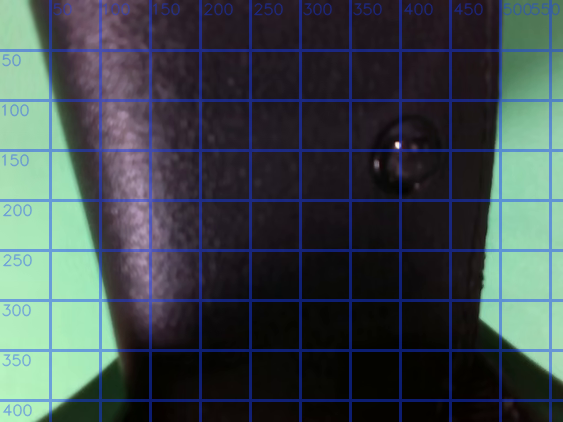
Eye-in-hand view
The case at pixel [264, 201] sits 6.9 cm from the camera.
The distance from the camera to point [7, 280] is 30.4 cm.
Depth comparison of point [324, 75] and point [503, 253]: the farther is point [503, 253].
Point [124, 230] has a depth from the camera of 6.9 cm.
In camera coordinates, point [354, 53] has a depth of 6.4 cm.
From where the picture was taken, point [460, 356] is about 7.6 cm away.
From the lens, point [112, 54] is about 6.3 cm away.
